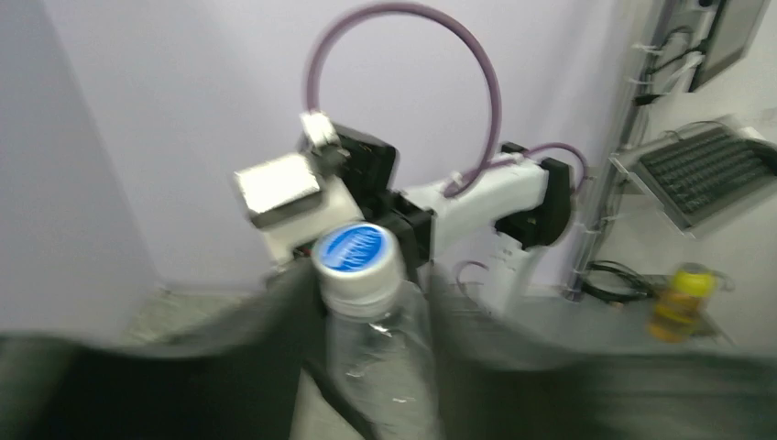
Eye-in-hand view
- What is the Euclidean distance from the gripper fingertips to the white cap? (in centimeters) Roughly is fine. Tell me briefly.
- Looks like 1cm.
